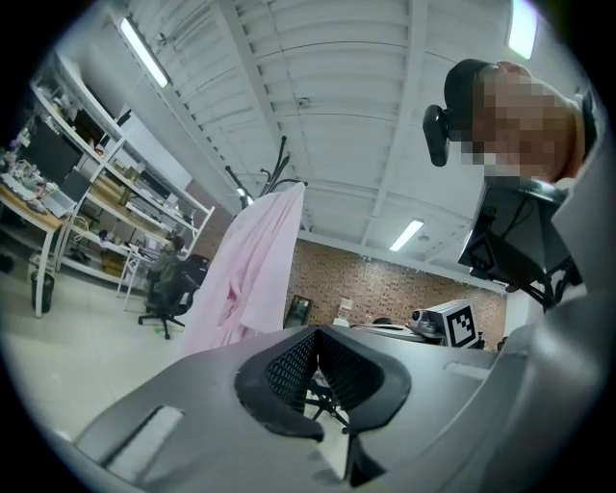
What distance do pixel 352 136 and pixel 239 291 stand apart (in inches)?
74.43

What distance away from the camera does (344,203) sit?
8.687 feet

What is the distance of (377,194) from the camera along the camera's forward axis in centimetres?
212.2

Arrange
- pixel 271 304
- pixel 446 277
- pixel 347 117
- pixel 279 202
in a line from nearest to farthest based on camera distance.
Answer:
pixel 271 304 → pixel 279 202 → pixel 347 117 → pixel 446 277

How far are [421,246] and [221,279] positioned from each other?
3825mm

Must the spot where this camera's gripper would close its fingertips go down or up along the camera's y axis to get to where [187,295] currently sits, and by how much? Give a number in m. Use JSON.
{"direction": "down", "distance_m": 0.520}

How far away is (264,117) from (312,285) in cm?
325.2

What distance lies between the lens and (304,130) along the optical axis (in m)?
1.521

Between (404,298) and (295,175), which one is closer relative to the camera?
(295,175)

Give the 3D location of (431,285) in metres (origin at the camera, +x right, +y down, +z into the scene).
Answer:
(2.943, 0.927, 2.947)

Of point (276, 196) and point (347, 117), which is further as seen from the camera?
point (347, 117)

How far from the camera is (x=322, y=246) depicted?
374.6 cm

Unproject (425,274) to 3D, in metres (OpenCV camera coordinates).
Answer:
(2.822, 0.670, 3.058)

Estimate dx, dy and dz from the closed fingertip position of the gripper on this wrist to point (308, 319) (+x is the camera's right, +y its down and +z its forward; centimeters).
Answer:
(-9.6, 158.0, 302.9)

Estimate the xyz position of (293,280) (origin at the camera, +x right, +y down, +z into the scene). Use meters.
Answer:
(-0.475, 0.810, 3.530)

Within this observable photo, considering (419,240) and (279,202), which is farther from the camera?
(419,240)

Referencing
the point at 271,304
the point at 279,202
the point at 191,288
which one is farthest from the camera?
the point at 191,288

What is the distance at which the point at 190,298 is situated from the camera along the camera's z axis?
4.808 feet

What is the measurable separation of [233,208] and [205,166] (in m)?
1.470

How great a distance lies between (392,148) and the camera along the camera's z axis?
123.1 cm

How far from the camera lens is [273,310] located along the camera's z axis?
0.347 m

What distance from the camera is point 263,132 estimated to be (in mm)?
1681

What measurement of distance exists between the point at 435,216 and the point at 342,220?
1.847m

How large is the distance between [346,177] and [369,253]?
2064 millimetres

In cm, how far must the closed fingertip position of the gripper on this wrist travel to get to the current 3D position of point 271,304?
27.7

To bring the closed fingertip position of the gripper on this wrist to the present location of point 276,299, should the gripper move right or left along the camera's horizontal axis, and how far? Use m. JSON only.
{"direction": "left", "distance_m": 0.099}

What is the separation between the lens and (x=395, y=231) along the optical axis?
9.394 ft
